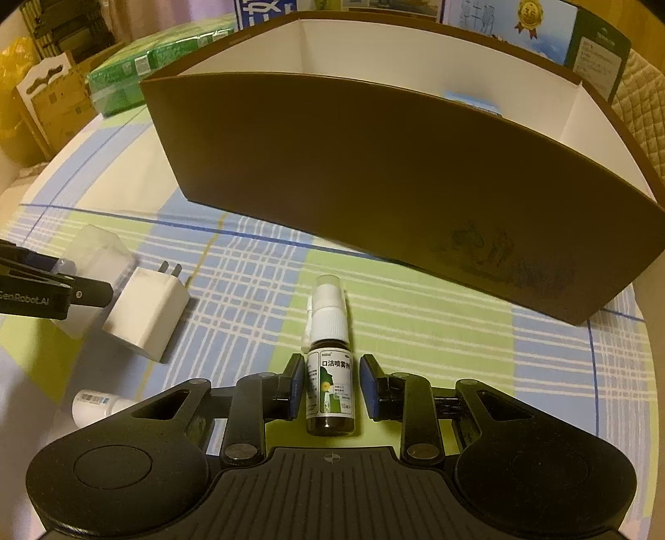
Which one's further back, the spot at <325, 452> or the spot at <171, 219>?
A: the spot at <171, 219>
B: the spot at <325, 452>
A
Checking: how far is the spot at <483, 67> from my camera right now?
A: 9.4 cm
B: 15.1 cm
C: 5.8 cm
D: 24.4 cm
D
Estimate the distance from the camera to the spot at <417, 63>.
A: 57.2 cm
B: 248.8 cm
C: 27.4 cm
D: 119.3 cm
C
At what distance from the camera does the spot at <557, 247> appear?
A: 13.5 cm
B: 8.6 cm
C: 5.4 cm
D: 3.4 cm
A
camera to the spot at <543, 335> distance pls
A: 4.5 cm
B: 17.5 cm
C: 2.2 cm
D: 8.8 cm
B
